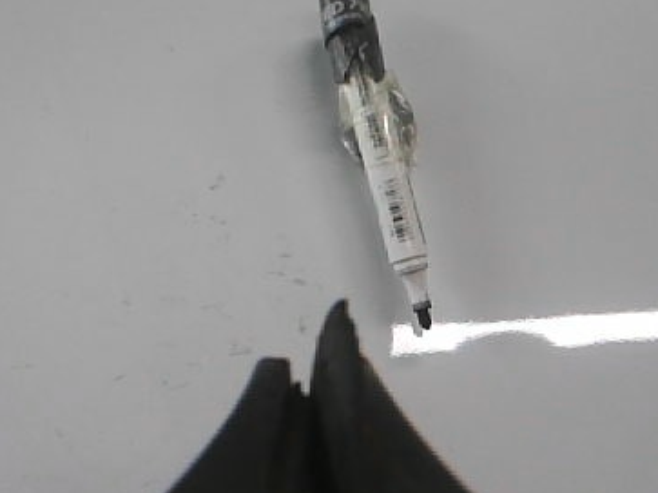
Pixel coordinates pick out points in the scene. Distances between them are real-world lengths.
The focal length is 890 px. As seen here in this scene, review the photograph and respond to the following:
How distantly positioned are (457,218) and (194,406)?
125mm

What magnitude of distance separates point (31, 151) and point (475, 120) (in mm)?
179

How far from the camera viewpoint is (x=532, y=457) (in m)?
0.33

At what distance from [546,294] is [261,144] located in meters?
0.13

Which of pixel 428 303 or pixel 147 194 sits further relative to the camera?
pixel 147 194

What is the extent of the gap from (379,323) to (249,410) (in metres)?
0.24

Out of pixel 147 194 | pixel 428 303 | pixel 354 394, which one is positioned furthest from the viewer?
pixel 147 194

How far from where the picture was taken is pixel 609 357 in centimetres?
34.0

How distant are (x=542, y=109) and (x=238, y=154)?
0.12 m

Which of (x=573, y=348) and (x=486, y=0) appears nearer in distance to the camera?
(x=573, y=348)

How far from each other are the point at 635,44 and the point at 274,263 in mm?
171

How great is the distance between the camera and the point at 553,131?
1.167 ft

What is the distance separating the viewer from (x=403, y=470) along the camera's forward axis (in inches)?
3.55

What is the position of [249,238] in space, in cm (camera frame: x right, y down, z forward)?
(-3.2, -0.3, 35.1)

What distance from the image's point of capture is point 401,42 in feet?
1.19

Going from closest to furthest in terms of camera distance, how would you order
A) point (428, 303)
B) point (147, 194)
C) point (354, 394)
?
point (354, 394) → point (428, 303) → point (147, 194)

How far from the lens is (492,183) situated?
35.3cm

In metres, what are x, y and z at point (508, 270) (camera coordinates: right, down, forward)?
(0.070, 0.009, 0.347)

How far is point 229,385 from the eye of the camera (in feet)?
1.12

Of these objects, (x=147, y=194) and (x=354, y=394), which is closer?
(x=354, y=394)

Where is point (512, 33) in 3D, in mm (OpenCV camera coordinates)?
(75, -87, 363)

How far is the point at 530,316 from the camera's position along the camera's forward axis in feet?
1.13

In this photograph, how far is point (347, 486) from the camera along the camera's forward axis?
3.61 inches
